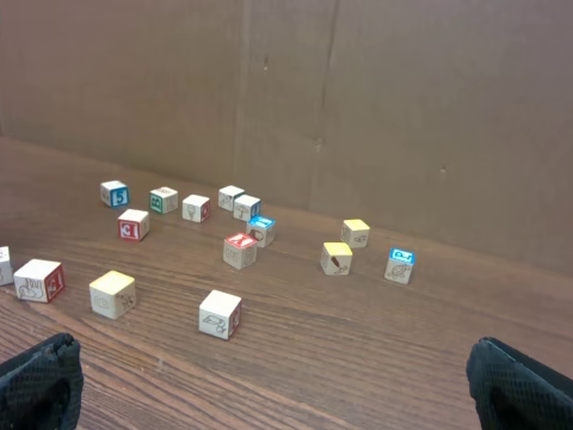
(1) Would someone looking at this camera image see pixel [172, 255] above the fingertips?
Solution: Yes.
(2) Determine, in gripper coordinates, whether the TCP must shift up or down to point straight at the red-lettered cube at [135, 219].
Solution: Down.
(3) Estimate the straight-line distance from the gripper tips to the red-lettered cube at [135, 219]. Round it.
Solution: 17 inches.
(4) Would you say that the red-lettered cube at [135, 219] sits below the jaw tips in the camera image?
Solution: No.
